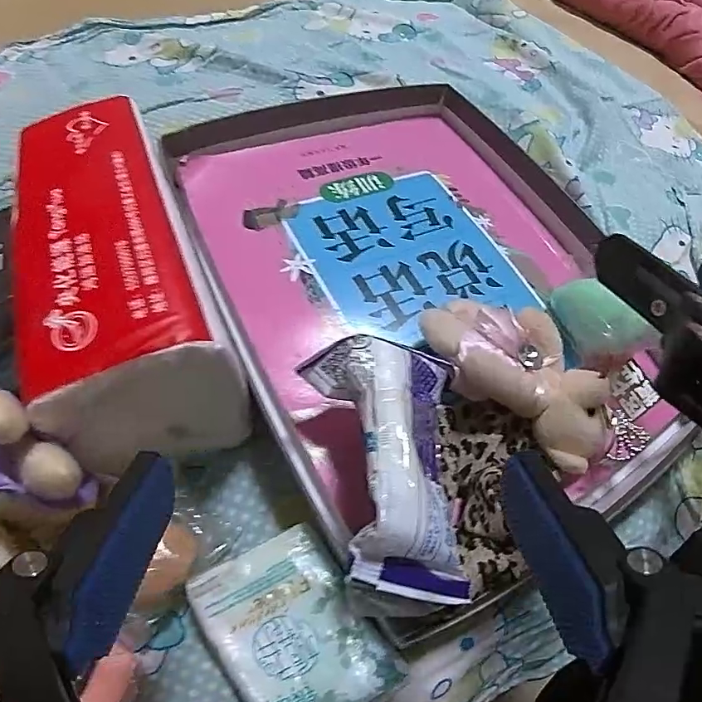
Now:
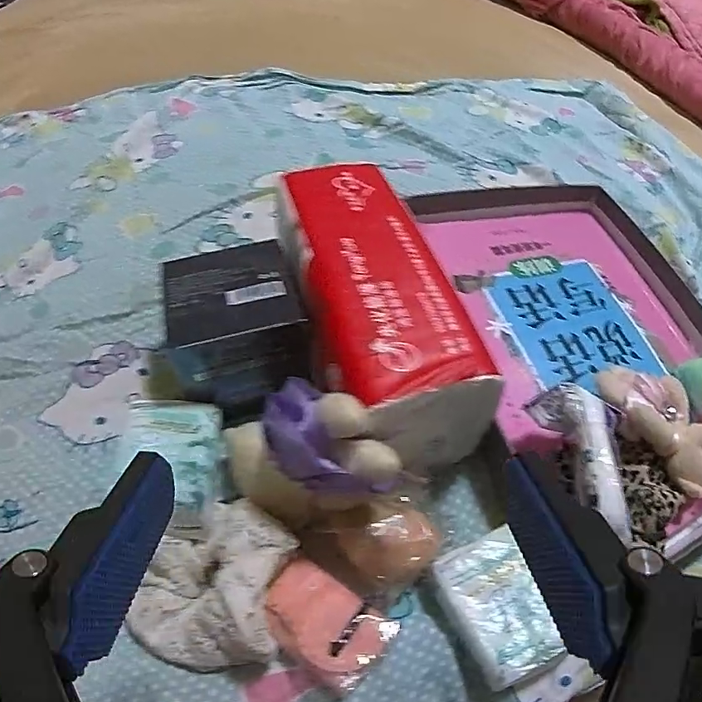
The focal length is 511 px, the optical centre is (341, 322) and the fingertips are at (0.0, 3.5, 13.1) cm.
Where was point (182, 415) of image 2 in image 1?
out of view
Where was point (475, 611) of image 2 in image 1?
[238, 651]
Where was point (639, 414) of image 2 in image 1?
[477, 365]
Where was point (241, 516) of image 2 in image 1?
out of view
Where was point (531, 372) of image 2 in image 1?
[337, 319]
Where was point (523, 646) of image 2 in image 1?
[303, 699]
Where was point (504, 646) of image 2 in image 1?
[279, 698]
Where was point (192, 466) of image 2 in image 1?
out of view
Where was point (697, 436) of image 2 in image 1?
[574, 388]
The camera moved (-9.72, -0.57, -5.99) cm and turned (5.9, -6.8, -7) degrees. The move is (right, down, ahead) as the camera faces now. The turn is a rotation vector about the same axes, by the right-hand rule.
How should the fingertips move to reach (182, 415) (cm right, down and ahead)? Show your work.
Match in image 1: out of view, so can't triangulate
Estimated depth ~ 26.3 cm
Right of the camera ~ -8.5 cm
Down from the camera ~ 5.0 cm
From the fingertips = (right, down, depth) - fingertips = (-8.5, 5.0, 26.3) - (0.0, 3.5, 13.1) = (-8.5, 1.5, 13.2) cm
Between the fingers? no
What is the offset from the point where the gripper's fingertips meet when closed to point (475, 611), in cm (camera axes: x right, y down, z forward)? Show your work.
Match in image 1: (238, 651)
Lens distortion: too large to triangulate
Estimated depth ~ 20.7 cm
Right of the camera ~ 6.3 cm
Down from the camera ~ 13.6 cm
From the fingertips = (right, down, depth) - fingertips = (6.3, 13.6, 20.7) - (0.0, 3.5, 13.1) = (6.3, 10.1, 7.6) cm
Between the fingers? no
